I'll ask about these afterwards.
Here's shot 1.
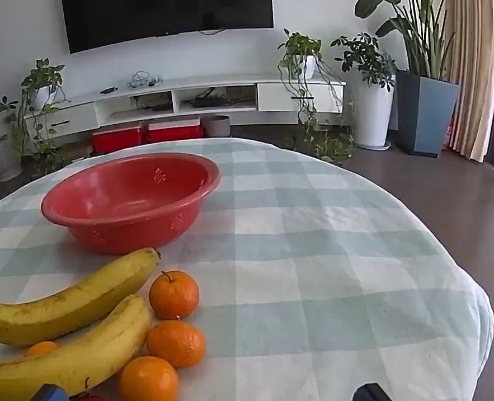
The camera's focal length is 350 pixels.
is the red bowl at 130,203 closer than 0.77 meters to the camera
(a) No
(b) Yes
b
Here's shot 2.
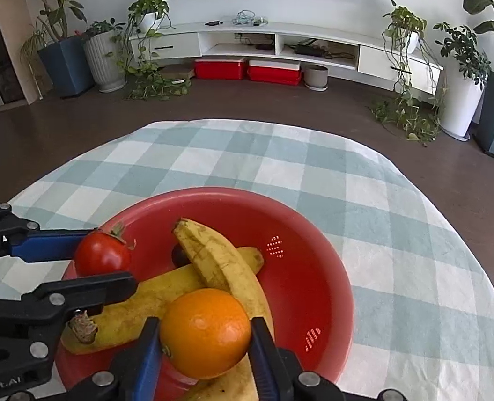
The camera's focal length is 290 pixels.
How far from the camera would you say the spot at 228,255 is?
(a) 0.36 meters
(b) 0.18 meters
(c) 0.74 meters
b
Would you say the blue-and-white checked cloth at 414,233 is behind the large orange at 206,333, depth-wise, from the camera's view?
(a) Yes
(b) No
a
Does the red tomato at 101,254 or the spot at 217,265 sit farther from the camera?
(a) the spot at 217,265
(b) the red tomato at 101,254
a
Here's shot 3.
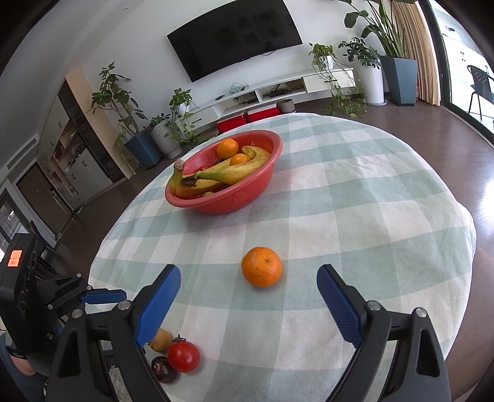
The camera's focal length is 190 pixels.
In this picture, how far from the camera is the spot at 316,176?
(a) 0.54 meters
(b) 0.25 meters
b
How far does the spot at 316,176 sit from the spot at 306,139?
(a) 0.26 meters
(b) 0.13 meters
b
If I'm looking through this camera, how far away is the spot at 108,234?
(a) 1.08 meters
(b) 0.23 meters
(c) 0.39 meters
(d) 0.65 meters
c
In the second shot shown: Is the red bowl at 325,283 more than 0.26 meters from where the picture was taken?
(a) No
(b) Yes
a
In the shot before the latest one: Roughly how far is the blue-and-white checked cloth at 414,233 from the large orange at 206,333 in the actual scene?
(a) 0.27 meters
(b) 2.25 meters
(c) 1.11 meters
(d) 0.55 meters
a
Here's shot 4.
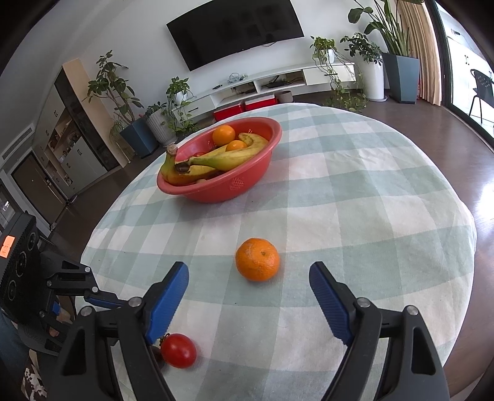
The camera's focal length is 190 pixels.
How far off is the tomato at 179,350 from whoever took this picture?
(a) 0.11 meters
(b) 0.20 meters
a
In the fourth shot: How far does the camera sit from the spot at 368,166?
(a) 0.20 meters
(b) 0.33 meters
a
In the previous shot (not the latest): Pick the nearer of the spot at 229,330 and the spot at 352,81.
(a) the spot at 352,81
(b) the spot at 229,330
b
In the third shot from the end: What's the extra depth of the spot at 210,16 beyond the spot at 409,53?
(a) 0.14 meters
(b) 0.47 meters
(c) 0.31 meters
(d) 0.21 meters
b
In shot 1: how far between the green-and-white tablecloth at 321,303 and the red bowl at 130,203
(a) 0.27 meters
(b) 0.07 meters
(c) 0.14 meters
a
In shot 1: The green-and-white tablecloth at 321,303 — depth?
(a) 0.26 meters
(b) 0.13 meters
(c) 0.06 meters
a
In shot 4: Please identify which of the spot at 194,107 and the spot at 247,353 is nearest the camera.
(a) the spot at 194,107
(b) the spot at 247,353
b
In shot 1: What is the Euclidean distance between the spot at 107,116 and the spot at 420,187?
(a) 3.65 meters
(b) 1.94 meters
b
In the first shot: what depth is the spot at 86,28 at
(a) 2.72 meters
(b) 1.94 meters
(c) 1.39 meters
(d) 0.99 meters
b
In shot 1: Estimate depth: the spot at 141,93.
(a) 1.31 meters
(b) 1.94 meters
b
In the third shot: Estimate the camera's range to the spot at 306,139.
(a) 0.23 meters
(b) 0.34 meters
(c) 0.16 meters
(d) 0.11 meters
b
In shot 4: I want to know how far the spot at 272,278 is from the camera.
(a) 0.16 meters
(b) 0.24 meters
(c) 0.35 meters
a
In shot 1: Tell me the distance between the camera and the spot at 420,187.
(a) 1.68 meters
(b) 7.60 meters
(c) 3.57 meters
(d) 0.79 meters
a
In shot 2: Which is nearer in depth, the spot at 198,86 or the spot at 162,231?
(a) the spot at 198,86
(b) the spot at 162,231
b
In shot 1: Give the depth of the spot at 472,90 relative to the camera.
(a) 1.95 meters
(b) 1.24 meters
a
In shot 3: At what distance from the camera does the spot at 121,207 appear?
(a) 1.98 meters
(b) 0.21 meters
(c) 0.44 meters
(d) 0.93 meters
a
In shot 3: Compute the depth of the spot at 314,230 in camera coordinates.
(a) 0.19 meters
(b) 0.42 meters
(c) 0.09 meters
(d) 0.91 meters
a
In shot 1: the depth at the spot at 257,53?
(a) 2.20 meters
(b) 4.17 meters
a
